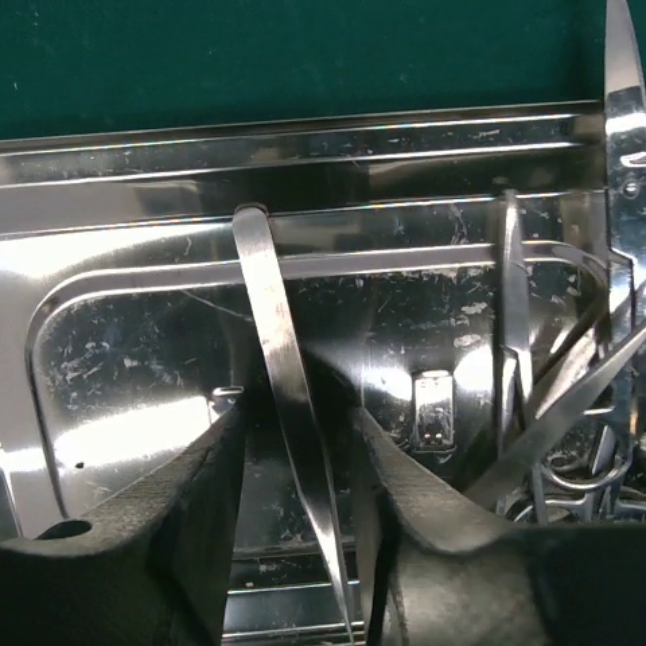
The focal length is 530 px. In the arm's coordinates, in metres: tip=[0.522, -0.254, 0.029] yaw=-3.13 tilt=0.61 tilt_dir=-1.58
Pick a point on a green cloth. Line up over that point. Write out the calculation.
Green cloth: pixel (8, 67)
Where the gripper would land: (297, 414)
Gap right in the picture ≈ -0.071 m
Gap up in the picture ≈ 0.090 m
Picture right, in the arm's axes = (cos(yaw), sin(yaw)) = (cos(-3.13), sin(-3.13)) = (-1.000, -0.012)
Picture up, in the arm's axes = (-sin(yaw), cos(yaw)) = (0.012, -1.000)
Move = gap right × picture right + gap up × picture up = -0.071 × (-1.000, -0.012) + 0.090 × (0.012, -1.000) = (0.072, -0.089) m
Goal = tip + move = (0.522, -0.254) + (0.072, -0.089) = (0.594, -0.343) m
Length of the move = √(0.072² + (-0.089)²) = 0.114 m
Already lined up (within 0.02 m)? 0.114 ≥ 0.02, so no
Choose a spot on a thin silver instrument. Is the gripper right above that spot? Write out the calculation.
Thin silver instrument: pixel (253, 236)
Where the gripper would land: (297, 414)
Gap right in the picture ≈ -0.011 m
Gap up in the picture ≈ 0.049 m
Picture right, in the arm's axes = (cos(yaw), sin(yaw)) = (cos(-3.13), sin(-3.13)) = (-1.000, -0.012)
Picture up, in the arm's axes = (-sin(yaw), cos(yaw)) = (0.012, -1.000)
Move = gap right × picture right + gap up × picture up = -0.011 × (-1.000, -0.012) + 0.049 × (0.012, -1.000) = (0.012, -0.049) m
Goal = tip + move = (0.522, -0.254) + (0.012, -0.049) = (0.534, -0.303) m
Length of the move = √(0.012² + (-0.049)²) = 0.050 m
Lined up (within 0.02 m)? 0.050 ≥ 0.02, so no
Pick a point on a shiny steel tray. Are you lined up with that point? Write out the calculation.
Shiny steel tray: pixel (70, 329)
Where the gripper would land: (297, 414)
Gap right in the picture ≈ -0.063 m
Gap up in the picture ≈ 0.024 m
Picture right, in the arm's axes = (cos(yaw), sin(yaw)) = (cos(-3.13), sin(-3.13)) = (-1.000, -0.012)
Picture up, in the arm's axes = (-sin(yaw), cos(yaw)) = (0.012, -1.000)
Move = gap right × picture right + gap up × picture up = -0.063 × (-1.000, -0.012) + 0.024 × (0.012, -1.000) = (0.063, -0.023) m
Goal = tip + move = (0.522, -0.254) + (0.063, -0.023) = (0.585, -0.277) m
Length of the move = √(0.063² + (-0.023)²) = 0.067 m
Lined up (within 0.02 m)? 0.067 ≥ 0.02, so no
